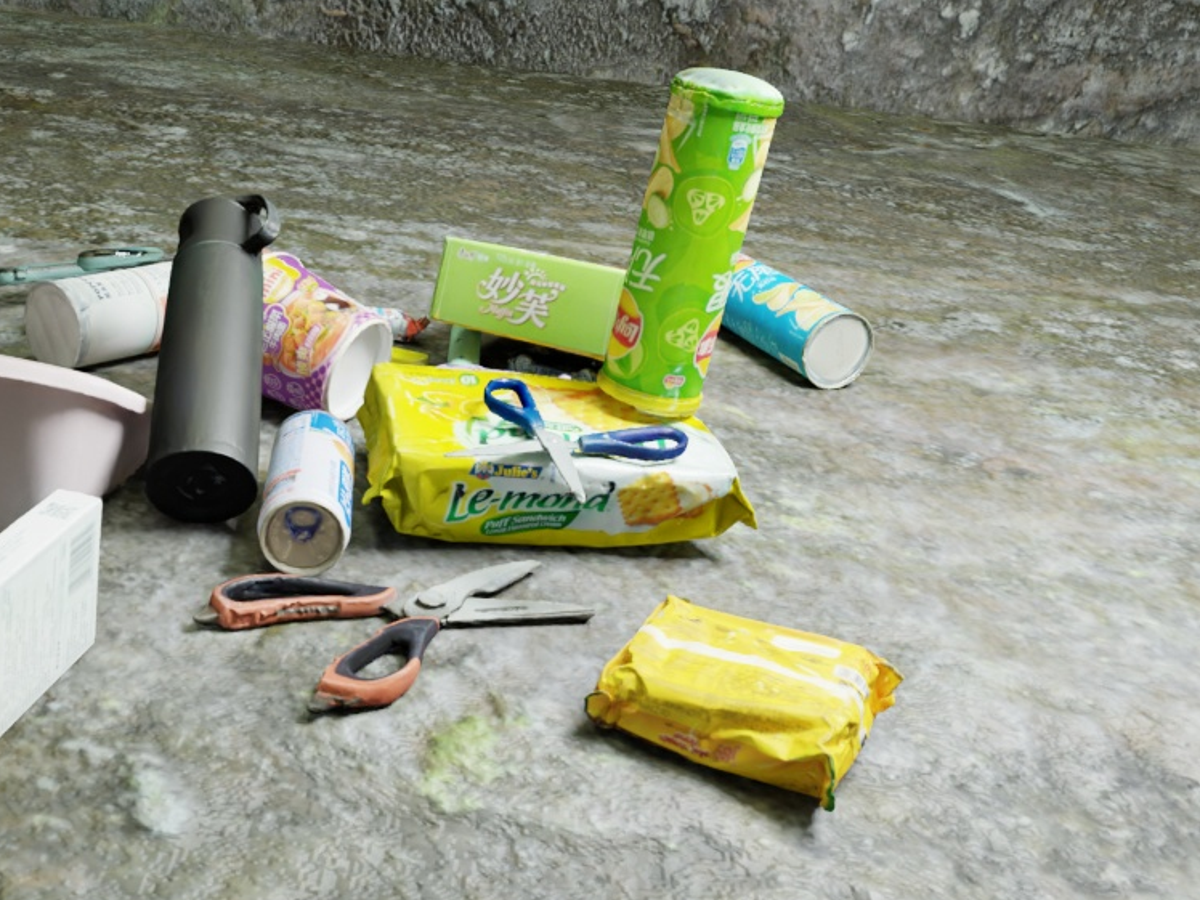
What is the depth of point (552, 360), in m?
1.145
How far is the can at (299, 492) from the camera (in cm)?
89.0
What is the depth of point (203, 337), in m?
0.912
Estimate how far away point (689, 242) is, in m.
0.920
